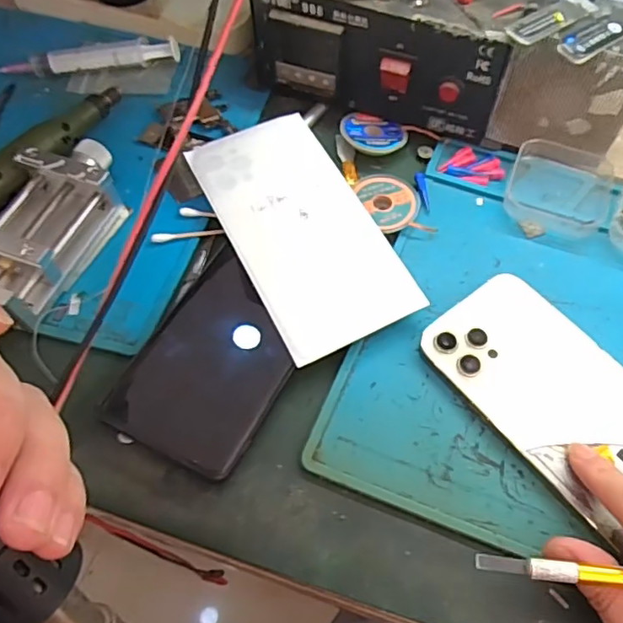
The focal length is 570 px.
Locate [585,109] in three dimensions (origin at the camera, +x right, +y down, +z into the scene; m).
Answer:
(0.171, -0.126, 0.340)

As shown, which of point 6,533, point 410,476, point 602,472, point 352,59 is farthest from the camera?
point 352,59

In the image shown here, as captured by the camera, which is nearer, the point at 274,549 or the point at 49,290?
the point at 274,549

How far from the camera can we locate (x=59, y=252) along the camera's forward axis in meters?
0.335

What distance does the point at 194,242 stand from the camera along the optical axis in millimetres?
354

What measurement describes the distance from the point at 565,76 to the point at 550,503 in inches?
9.63

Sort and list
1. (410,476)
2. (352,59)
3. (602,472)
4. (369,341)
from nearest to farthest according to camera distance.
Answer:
(602,472) → (410,476) → (369,341) → (352,59)

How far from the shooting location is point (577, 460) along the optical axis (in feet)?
0.859

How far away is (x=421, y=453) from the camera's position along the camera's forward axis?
0.283 meters

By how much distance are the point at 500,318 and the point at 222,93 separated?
0.251 metres

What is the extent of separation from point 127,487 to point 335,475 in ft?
0.327

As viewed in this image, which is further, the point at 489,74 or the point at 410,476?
the point at 489,74

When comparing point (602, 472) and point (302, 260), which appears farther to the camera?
point (302, 260)

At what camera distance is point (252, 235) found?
0.334 metres

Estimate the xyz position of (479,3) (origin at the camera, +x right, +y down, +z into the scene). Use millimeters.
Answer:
(100, -183, 329)

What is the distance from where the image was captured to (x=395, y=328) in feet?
1.040

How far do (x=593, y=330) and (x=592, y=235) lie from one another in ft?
0.212

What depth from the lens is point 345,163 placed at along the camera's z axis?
0.380 m

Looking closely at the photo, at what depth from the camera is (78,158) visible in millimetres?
351

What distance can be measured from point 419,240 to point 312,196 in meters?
0.071

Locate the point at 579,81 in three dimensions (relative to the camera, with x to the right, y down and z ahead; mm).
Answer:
(161, -138, 327)

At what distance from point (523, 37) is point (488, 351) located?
174 millimetres

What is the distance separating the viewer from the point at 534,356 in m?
0.298
